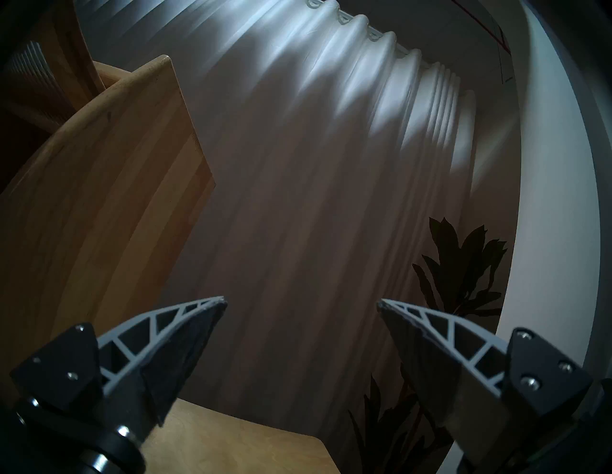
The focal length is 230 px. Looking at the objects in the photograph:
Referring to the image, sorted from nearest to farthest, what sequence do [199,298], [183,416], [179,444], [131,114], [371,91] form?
1. [131,114]
2. [179,444]
3. [183,416]
4. [199,298]
5. [371,91]

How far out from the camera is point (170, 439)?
0.26 m

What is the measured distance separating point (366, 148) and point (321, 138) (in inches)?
10.28

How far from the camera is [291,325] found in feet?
3.19

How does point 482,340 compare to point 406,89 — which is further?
point 406,89

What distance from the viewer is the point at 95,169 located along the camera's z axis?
14.2 cm

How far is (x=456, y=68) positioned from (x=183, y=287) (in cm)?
242.0

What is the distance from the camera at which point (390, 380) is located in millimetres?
1021

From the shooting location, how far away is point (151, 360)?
0.06m

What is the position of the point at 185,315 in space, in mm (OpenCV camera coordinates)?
(-43, 30, 82)

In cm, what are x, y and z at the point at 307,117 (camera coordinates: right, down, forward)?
(2.4, -60.1, 115.5)

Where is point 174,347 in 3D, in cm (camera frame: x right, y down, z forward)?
(-4.2, 3.7, 7.0)

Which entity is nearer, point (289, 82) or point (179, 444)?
point (179, 444)

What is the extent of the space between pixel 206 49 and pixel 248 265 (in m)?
1.16

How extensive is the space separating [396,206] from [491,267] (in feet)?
1.73

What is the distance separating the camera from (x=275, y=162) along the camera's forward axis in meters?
1.09

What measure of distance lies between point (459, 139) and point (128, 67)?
2.05m

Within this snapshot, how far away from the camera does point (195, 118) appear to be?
102.1 centimetres

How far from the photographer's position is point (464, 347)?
0.07m

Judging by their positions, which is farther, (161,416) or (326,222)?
(326,222)

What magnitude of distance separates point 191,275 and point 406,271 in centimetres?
101.3

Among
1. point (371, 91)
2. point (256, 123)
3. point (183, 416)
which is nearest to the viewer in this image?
point (183, 416)

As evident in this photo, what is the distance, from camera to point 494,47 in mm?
1477
